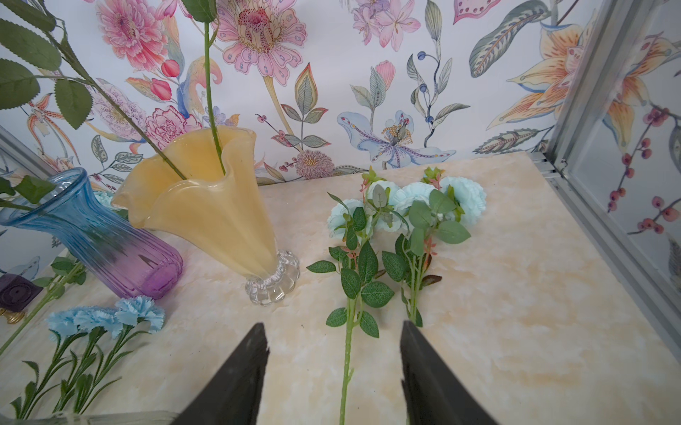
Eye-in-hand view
would sliding the stem at (206, 25) to the right take it further from the gripper? Write 1 for yes and 0 for no. 0
In the wrist camera's frame, what's the left/right, up/down and forward/back translation from the stem at (206, 25) to the yellow vase at (209, 208)? (Unit: metres) right: 0.029 / down: 0.197 / back: 0.051
